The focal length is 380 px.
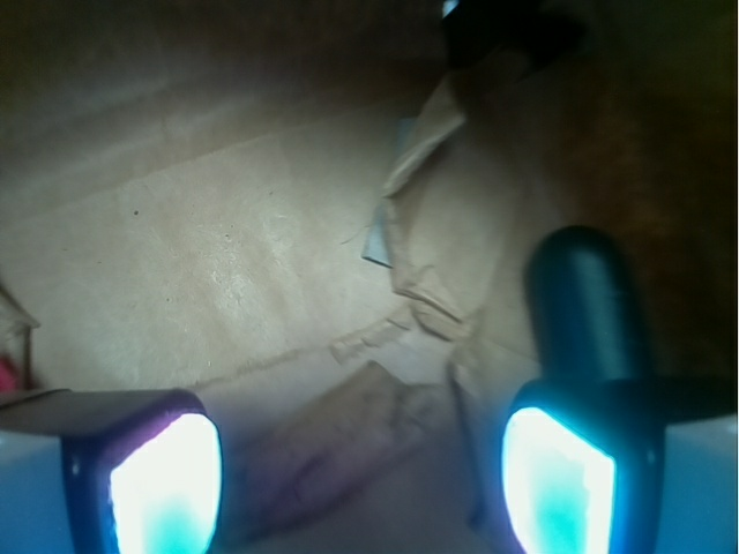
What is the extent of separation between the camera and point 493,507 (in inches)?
3.98

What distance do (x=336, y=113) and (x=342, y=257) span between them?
0.045 meters

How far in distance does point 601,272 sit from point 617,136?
4.6 cm

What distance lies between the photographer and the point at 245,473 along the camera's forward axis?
9.5 cm

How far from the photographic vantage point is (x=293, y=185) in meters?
0.111

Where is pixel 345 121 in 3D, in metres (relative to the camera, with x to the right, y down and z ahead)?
(-0.002, -0.049, 0.115)

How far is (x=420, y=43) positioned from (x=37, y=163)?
117 mm

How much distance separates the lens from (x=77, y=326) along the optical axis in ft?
0.321

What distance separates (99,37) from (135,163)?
0.113 feet

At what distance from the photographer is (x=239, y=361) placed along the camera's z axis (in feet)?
0.333

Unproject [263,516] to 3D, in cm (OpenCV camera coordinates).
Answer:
(-2.2, 5.9, 9.3)

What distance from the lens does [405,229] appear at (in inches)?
4.37

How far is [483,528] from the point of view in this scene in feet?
0.328

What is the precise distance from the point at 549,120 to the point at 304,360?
0.105 meters

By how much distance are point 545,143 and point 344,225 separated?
6.8cm

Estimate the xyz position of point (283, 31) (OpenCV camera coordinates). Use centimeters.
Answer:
(-1.9, -7.2, 10.6)

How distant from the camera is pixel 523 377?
0.108 meters

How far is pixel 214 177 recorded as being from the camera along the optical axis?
10.8 cm
